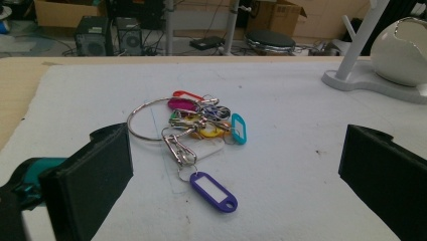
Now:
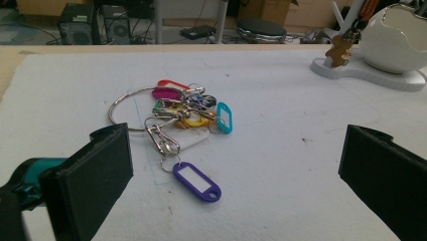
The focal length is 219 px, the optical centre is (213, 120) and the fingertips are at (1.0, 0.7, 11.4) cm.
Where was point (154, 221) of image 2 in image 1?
[173, 230]
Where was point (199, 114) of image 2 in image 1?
[215, 125]
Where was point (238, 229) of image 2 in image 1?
[255, 240]
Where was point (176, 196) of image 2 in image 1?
[194, 205]
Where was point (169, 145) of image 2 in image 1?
[185, 155]
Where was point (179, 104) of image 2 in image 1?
[195, 115]
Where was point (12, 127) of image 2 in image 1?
[38, 134]
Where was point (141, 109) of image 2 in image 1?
[158, 120]
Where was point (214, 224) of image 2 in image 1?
[231, 234]
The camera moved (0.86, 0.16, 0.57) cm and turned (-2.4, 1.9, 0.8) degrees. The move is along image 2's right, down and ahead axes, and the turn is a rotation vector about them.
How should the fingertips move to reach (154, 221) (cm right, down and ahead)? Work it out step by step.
Same point in image 1: (173, 230)
Lens distortion: small
With the camera's turn undone = (173, 230) rotated by (2.4, -1.9, -0.8) degrees = (168, 220)
Parallax in x = 168 − 154 = 14 px
Pixels from centre = 168 − 213 = -45 px
Depth = (focal length × move right − pixels from centre × move ahead) ÷ parallax = (219 × 0.86 − (-45) × 0.57) ÷ 14 = (188.34 − (-25.65)) ÷ 14 = 213.99 ÷ 14 = 15.3 cm
Right of the camera = (x − centre x) × depth ÷ focal length = (154 − 213) × 15.3 ÷ 219 = -4.1 cm
Down from the camera = (y − centre y) × depth ÷ focal length = (221 − 120) × 15.3 ÷ 219 = 7.1 cm
Offset = (right, down, depth) − fingertips = (-4.1, 7.1, 15.3) − (1.0, 0.7, 11.4) = (-5.1, 6.4, 3.9) cm
Would closing now pinch that exact spot? no
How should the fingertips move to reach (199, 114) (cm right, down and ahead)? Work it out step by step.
Same point in image 1: (215, 125)
Lens distortion: small
With the camera's turn undone = (215, 125) rotated by (2.4, -1.9, -0.8) degrees = (208, 116)
Parallax in x = 208 − 199 = 9 px, too small to triangulate
Depth ≈ 23.9 cm
Right of the camera = (x − centre x) × depth ÷ focal length = (199 − 213) × 23.9 ÷ 219 = -1.5 cm
Down from the camera = (y − centre y) × depth ÷ focal length = (114 − 120) × 23.9 ÷ 219 = -0.7 cm
Offset = (right, down, depth) − fingertips = (-1.5, -0.7, 23.9) − (1.0, 0.7, 11.4) = (-2.5, -1.4, 12.5) cm
Would closing now pinch that exact spot? no
